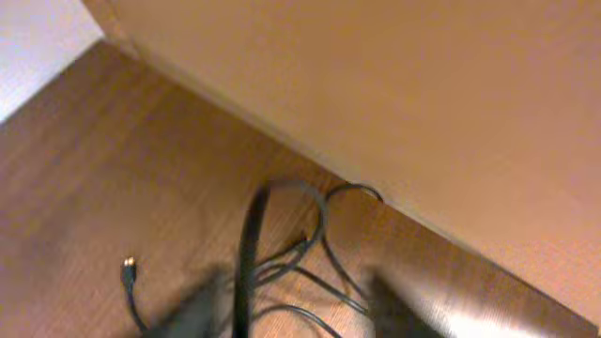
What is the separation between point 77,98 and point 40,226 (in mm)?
184

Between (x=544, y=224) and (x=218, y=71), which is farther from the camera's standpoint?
(x=218, y=71)

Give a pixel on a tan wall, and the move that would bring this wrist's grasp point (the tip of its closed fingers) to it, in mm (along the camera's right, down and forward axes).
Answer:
(394, 84), offset (74, -98, 137)

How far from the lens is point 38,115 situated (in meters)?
0.416

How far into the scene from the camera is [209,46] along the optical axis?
34.4cm

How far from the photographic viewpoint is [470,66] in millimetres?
183

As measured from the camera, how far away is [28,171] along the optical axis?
388mm

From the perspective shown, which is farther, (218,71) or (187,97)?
(187,97)

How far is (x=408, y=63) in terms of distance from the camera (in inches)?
8.21

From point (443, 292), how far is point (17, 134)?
1.944 feet

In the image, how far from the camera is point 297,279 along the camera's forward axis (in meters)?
0.369

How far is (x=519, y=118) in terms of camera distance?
19.3 cm

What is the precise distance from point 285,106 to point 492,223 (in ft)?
0.844

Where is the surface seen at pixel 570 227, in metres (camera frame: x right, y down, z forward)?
(0.230, 0.050, 0.254)

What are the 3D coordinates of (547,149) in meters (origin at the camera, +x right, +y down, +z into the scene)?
(0.166, -0.012, 0.201)

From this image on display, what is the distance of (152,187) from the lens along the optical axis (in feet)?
1.294

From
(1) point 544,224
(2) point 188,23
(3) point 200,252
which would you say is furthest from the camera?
(3) point 200,252

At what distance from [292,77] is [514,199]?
0.228 metres
